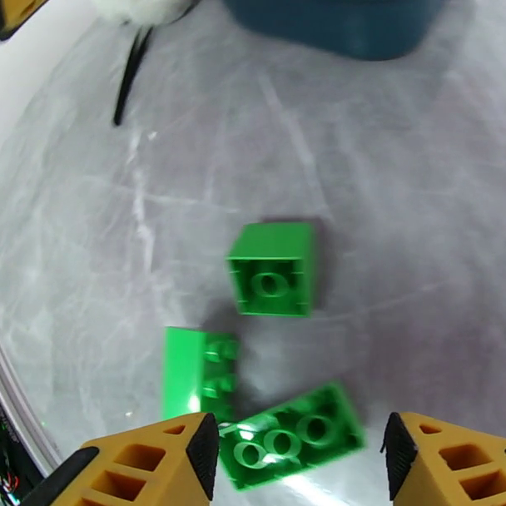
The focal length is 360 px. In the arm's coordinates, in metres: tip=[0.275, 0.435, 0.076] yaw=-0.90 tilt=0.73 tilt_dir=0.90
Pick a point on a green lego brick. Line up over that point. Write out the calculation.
Green lego brick: at (314, 429)
Where the gripper would land: (327, 400)
Offset right in the image ≈ -0.006 m
Offset up in the image ≈ -0.013 m
Image right, in the arm's axes = (cos(yaw), sin(yaw)) = (cos(-0.90), sin(-0.90)) = (0.622, -0.783)
Image up, in the arm's axes = (-sin(yaw), cos(yaw)) = (0.783, 0.622)
Move = offset right × image right + offset up × image up = -0.006 × (0.622, -0.783) + (-0.013) × (0.783, 0.622) = (-0.014, -0.003) m
Goal = tip + move = (0.275, 0.435) + (-0.014, -0.003) = (0.261, 0.432) m
Distance to move = √((-0.014)² + (-0.003)²) = 0.014 m
Already lined up (within 0.02 m)? 0.014 < 0.02, so yes
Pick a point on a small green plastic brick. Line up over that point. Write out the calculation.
Small green plastic brick: at (272, 255)
Where the gripper would land: (327, 400)
Offset right in the image ≈ -0.019 m
Offset up in the image ≈ 0.058 m
Image right, in the arm's axes = (cos(yaw), sin(yaw)) = (cos(-0.90), sin(-0.90)) = (0.622, -0.783)
Image up, in the arm's axes = (-sin(yaw), cos(yaw)) = (0.783, 0.622)
Move = offset right × image right + offset up × image up = -0.019 × (0.622, -0.783) + 0.058 × (0.783, 0.622) = (0.034, 0.051) m
Goal = tip + move = (0.275, 0.435) + (0.034, 0.051) = (0.309, 0.486) m
Distance to move = √(0.034² + 0.051²) = 0.061 m
Already lined up (within 0.02 m)? 0.061 ≥ 0.02, so no
